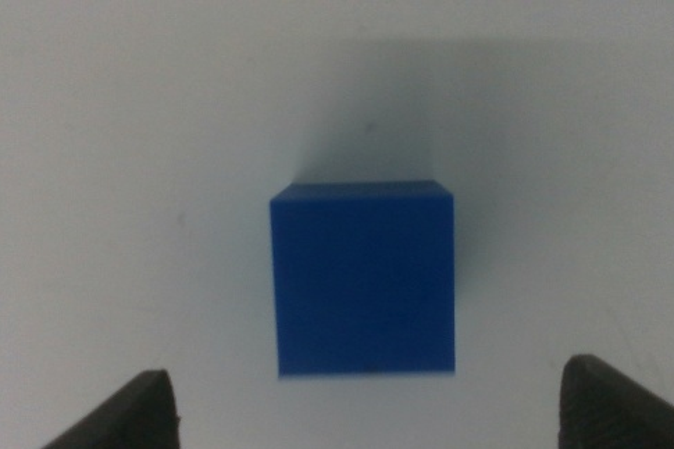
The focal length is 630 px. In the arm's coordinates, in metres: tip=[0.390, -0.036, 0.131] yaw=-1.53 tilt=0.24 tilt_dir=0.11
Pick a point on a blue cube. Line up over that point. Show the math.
Blue cube: at (364, 278)
Where the gripper would land: (377, 330)
Gap right in the image: about -0.002 m
Gap up in the image: about 0.014 m
Image right, in the arm's axes = (cos(yaw), sin(yaw)) = (cos(-1.53), sin(-1.53)) = (0.041, -0.999)
Image up, in the arm's axes = (-sin(yaw), cos(yaw)) = (0.999, 0.041)
Move = gap right * image right + gap up * image up = -0.002 * (0.041, -0.999) + 0.014 * (0.999, 0.041) = (0.014, 0.003) m
Target = tip + move = (0.390, -0.036) + (0.014, 0.003) = (0.404, -0.033) m
Length of the move = sqrt(0.014^2 + 0.003^2) = 0.014 m
Lined up to begin with (within 0.02 m)? 0.014 < 0.02, so yes
